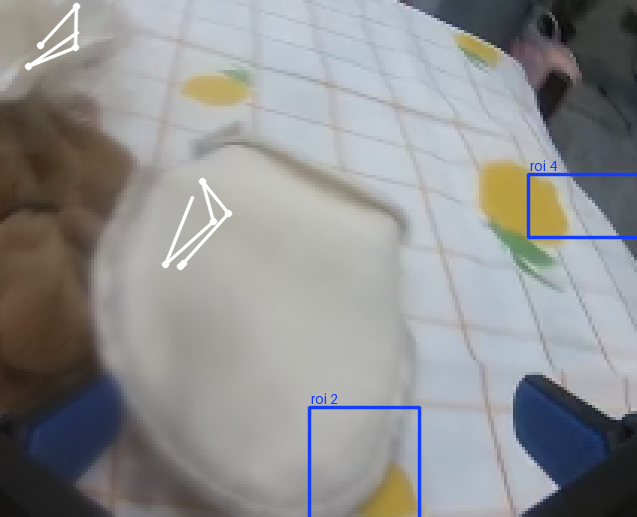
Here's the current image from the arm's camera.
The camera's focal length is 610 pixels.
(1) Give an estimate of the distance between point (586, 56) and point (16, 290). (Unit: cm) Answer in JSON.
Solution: {"answer_cm": 240.9}
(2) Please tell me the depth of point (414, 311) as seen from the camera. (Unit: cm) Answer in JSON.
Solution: {"answer_cm": 28.6}
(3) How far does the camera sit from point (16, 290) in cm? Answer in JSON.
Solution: {"answer_cm": 15.8}
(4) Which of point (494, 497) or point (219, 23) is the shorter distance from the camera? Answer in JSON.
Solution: {"answer": "point (494, 497)"}
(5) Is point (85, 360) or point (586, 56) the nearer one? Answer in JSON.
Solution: {"answer": "point (85, 360)"}
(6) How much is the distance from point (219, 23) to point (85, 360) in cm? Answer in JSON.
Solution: {"answer_cm": 30.6}
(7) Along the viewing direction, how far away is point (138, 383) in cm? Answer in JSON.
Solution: {"answer_cm": 16.6}
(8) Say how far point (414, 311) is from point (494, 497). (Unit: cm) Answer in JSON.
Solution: {"answer_cm": 9.5}
